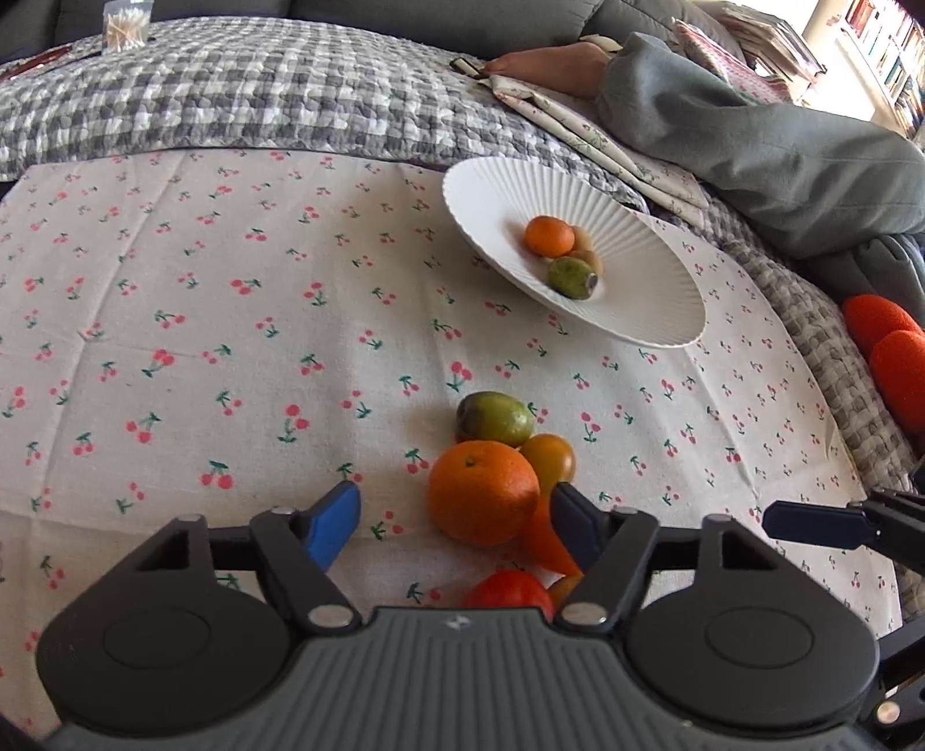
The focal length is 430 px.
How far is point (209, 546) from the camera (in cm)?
7.6
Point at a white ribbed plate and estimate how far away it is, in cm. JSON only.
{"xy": [647, 301], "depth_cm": 30.6}
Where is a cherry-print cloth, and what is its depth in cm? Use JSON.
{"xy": [229, 335], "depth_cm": 19.7}
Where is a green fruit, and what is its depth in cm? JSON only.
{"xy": [486, 415], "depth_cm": 19.1}
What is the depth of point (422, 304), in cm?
24.8
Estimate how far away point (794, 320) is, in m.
0.394
